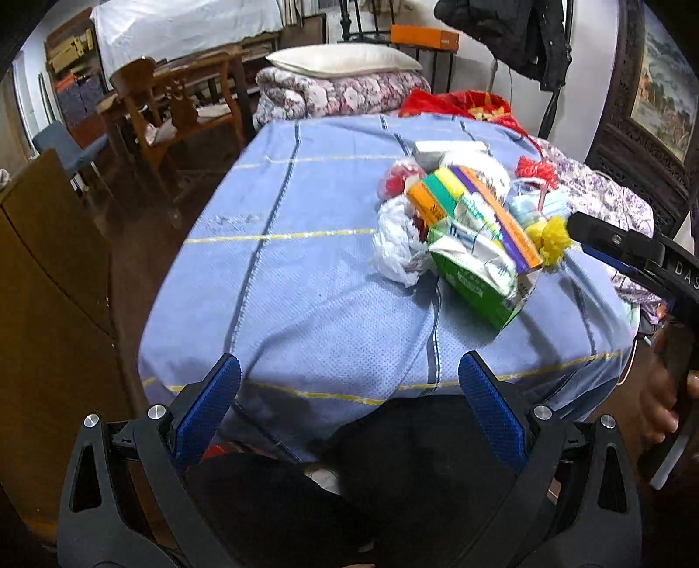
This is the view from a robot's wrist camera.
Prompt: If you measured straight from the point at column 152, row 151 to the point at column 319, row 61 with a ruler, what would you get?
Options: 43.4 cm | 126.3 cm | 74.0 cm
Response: 74.0 cm

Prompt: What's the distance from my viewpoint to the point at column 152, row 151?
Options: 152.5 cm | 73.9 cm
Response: 73.9 cm

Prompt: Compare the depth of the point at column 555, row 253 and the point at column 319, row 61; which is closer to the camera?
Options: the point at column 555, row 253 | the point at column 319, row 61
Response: the point at column 555, row 253

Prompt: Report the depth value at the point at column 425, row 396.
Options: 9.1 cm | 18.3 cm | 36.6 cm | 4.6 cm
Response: 18.3 cm

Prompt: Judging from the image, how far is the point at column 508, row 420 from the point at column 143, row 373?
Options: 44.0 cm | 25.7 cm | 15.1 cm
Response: 25.7 cm

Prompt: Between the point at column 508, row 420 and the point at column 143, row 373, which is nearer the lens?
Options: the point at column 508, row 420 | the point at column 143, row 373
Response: the point at column 508, row 420

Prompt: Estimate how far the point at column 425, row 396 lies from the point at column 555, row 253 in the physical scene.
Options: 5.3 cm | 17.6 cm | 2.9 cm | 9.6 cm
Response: 17.6 cm

